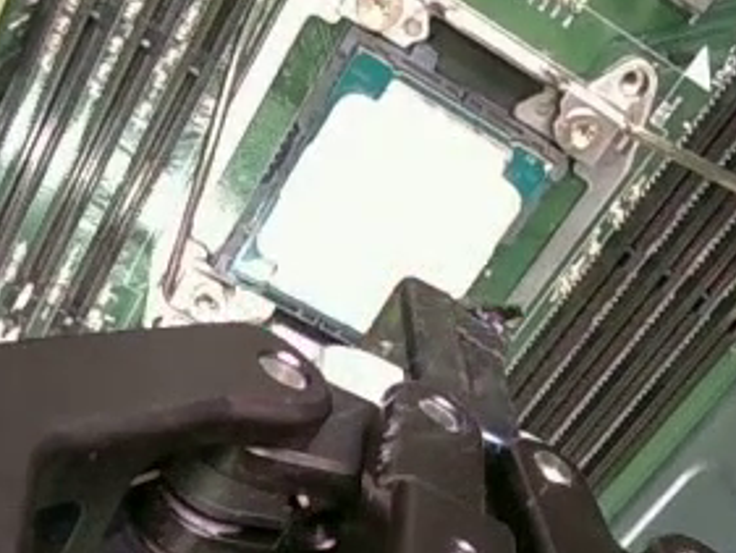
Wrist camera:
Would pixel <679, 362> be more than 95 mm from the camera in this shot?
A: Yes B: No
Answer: A: Yes
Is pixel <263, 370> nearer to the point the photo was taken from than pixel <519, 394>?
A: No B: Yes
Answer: B: Yes
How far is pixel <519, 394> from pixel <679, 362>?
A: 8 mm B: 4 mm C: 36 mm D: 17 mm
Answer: C: 36 mm
